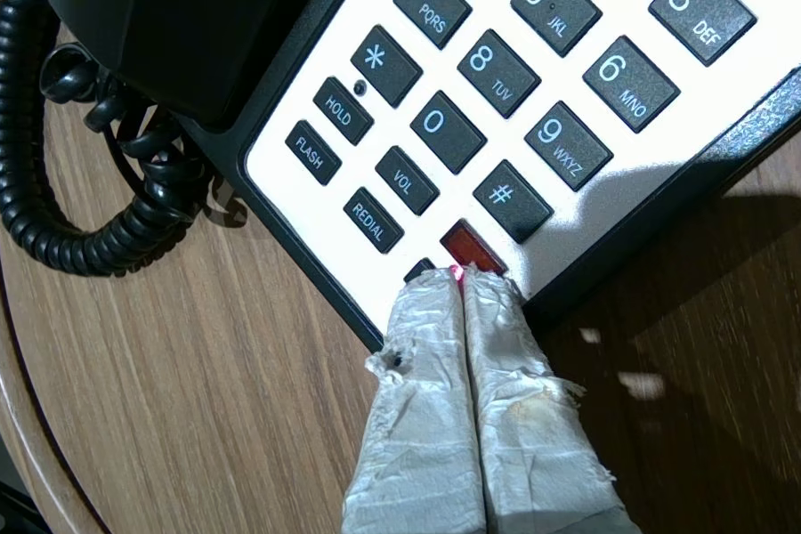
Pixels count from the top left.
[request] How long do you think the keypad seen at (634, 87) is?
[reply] I'd say 16 millimetres.
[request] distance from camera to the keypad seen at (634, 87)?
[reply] Looks like 108 millimetres.
